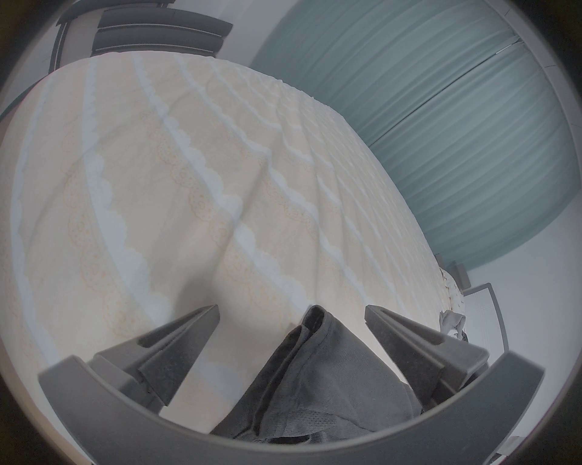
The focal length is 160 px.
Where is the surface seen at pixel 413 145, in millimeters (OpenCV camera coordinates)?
(1044, -733, 1006)

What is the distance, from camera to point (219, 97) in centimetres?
18.0

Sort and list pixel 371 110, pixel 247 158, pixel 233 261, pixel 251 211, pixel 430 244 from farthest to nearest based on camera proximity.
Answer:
1. pixel 430 244
2. pixel 371 110
3. pixel 247 158
4. pixel 251 211
5. pixel 233 261

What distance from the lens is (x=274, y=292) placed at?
0.111 meters

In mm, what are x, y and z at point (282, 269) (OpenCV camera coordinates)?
(-6, 30, 124)

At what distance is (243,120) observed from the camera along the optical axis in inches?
7.37

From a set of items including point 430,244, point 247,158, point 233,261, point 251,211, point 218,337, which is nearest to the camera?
point 218,337

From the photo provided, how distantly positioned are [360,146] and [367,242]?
2.471 ft

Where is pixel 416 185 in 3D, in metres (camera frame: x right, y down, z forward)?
(1.137, -0.421, 1.142)

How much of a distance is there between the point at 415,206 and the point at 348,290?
1.569 metres

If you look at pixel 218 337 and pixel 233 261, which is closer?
pixel 218 337

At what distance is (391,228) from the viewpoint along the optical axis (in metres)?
0.379

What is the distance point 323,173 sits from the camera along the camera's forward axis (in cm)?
24.9

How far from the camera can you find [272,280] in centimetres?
11.5

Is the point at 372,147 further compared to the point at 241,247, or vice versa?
the point at 372,147

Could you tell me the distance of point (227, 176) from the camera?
0.416ft

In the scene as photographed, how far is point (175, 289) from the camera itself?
0.073 m

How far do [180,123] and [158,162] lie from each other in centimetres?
6.1

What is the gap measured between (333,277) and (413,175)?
4.999 feet

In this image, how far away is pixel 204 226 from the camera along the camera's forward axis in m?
0.098

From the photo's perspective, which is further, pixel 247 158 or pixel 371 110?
pixel 371 110

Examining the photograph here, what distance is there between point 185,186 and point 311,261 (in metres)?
0.123
